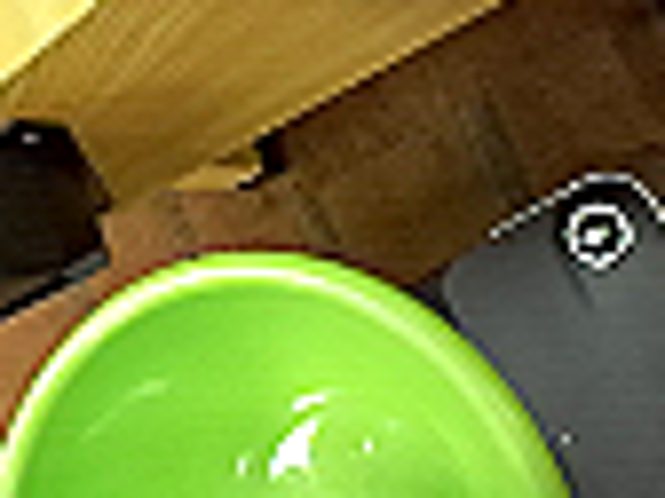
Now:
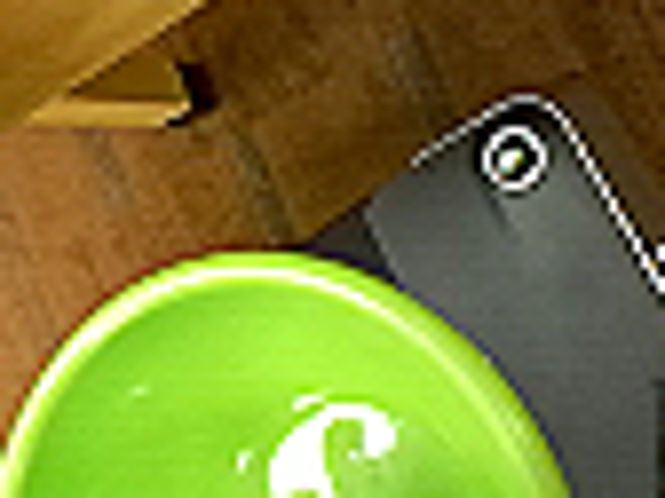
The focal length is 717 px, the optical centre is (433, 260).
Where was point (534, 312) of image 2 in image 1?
[619, 393]
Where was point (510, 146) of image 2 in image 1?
[597, 223]
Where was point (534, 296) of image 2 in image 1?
[619, 376]
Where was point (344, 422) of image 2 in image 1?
moved
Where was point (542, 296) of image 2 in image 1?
[628, 377]
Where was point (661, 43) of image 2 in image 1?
out of view
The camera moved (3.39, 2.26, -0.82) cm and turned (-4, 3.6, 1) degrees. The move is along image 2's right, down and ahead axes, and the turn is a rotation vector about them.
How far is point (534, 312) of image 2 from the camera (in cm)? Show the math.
Match in image 1: (619, 393)
Lens distortion: small
Without the rotation = (619, 393) rotated by (4, -3.6, -1) degrees = (572, 338)
Disparity in x = 572 - 534 = 38 px
Pixels from centre = 572 - 433 = 139 px
Depth = (focal length * move right - pixels from centre * move ahead) / disparity = (717 * 3.39 - 139 * (-0.82)) / 38 = (2430.63 - (-113.98)) / 38 = 2544.61 / 38 = 67.0 cm
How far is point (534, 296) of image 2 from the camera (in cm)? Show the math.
Match in image 1: (619, 376)
Lens distortion: small
Without the rotation = (619, 376) rotated by (4, -3.6, -1) degrees = (572, 321)
Disparity in x = 572 - 534 = 38 px
Pixels from centre = 572 - 433 = 139 px
Depth = (focal length * move right - pixels from centre * move ahead) / disparity = (717 * 3.39 - 139 * (-0.82)) / 38 = (2430.63 - (-113.98)) / 38 = 2544.61 / 38 = 67.0 cm
